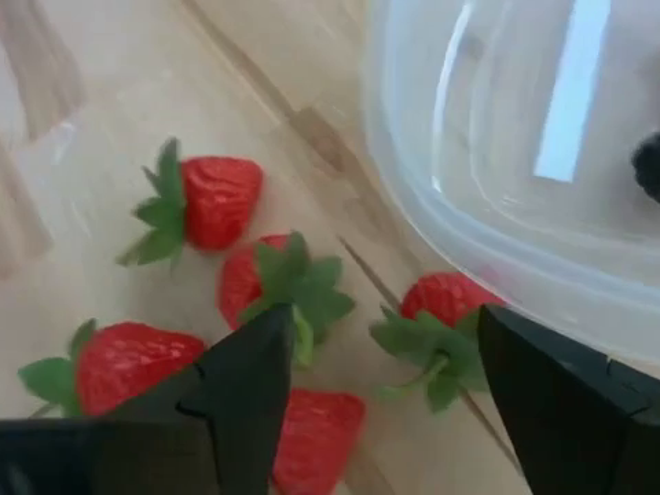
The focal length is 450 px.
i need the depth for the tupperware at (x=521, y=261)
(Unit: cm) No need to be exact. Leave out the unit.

14

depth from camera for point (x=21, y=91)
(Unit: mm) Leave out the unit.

200

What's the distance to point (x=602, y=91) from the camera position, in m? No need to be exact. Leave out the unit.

0.15

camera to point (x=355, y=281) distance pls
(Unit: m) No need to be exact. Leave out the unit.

0.15

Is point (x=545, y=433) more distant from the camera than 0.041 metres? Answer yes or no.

Yes.

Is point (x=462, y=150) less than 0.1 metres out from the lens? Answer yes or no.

No.

